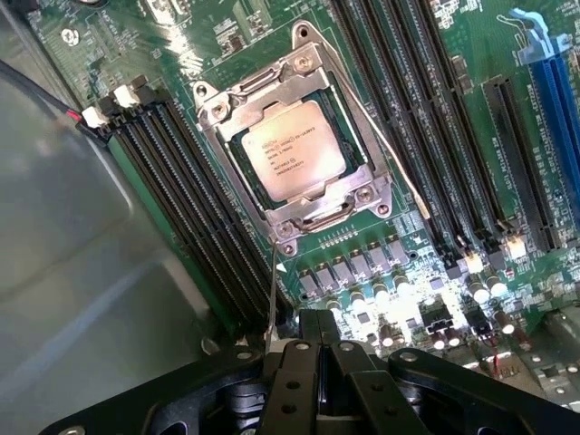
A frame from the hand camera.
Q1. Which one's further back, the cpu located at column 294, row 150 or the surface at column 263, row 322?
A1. The surface at column 263, row 322

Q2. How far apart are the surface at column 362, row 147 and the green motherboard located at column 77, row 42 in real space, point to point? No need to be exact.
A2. 152 mm

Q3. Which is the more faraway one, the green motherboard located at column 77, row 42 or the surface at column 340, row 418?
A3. The green motherboard located at column 77, row 42

